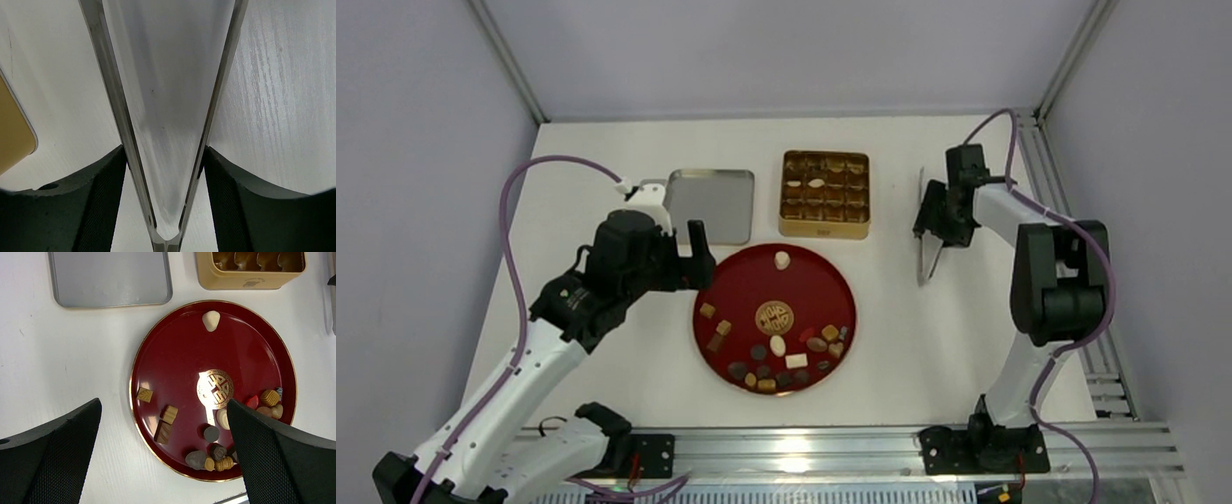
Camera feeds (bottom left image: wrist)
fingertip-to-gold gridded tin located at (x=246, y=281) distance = 31 centimetres
